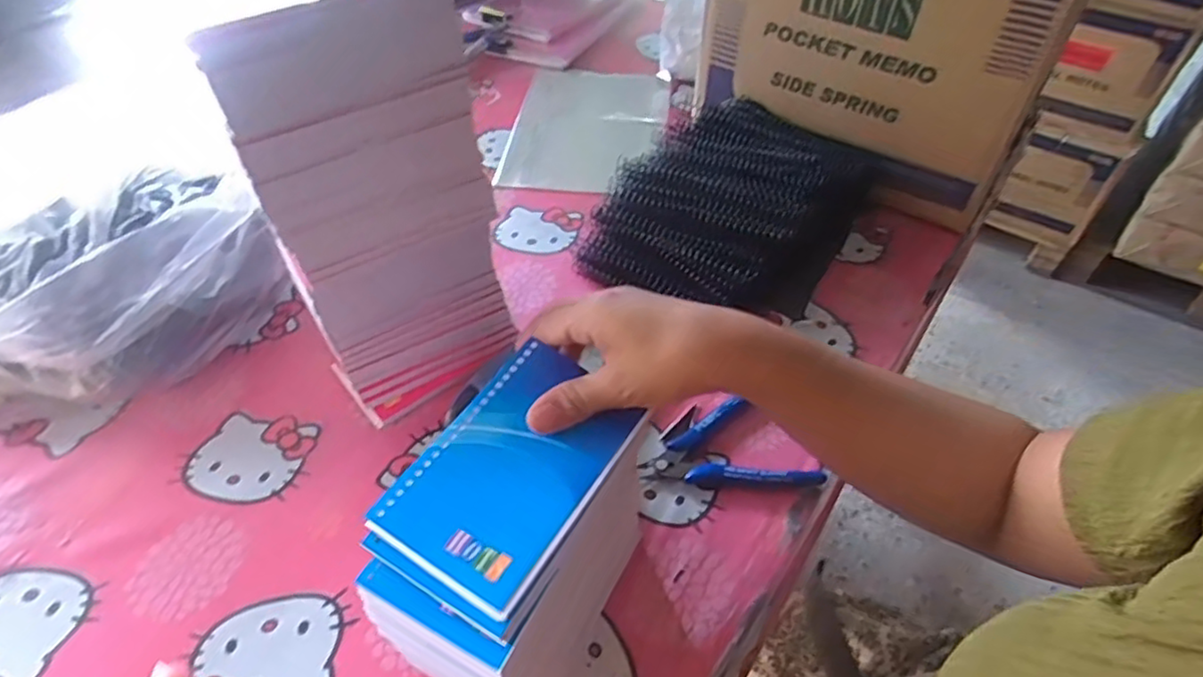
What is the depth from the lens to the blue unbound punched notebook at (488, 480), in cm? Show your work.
Opposite edges: (581, 367), (428, 574)
Real size across the line of sight ≈ 12.9 cm
Apparent size = √((581 − 428)² + (574 − 367)²) = 257 px
Focal length ≈ 670 px
Depth = focal length × real size / apparent size = 670 × 12.9 / 257 = 33.6 cm
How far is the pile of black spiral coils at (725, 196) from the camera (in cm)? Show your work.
Opposite edges: (620, 167), (829, 264)
Real size across the line of sight ≈ 21.0 cm
Apparent size = √((829 − 620)² + (264 − 167)²) = 230 px
Depth = focal length × real size / apparent size = 670 × 21.0 / 230 = 61.2 cm
